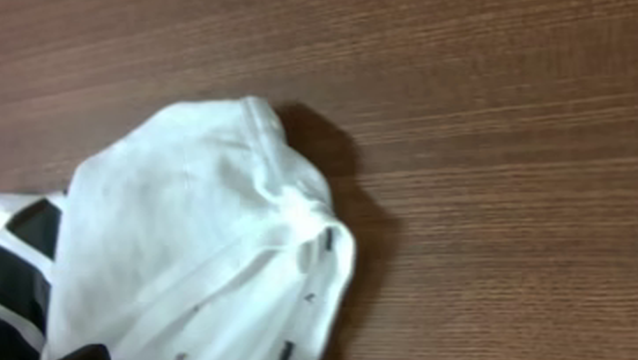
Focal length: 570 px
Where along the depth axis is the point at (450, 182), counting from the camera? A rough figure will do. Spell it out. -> two hundred forty-eight millimetres
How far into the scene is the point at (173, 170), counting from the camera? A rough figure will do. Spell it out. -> two hundred seventy millimetres
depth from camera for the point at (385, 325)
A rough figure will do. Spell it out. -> two hundred fifty-four millimetres
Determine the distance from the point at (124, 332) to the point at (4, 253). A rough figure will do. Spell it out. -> eighty-one millimetres
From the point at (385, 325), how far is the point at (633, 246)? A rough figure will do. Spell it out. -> one hundred eleven millimetres
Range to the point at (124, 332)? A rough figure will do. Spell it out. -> two hundred sixty-seven millimetres
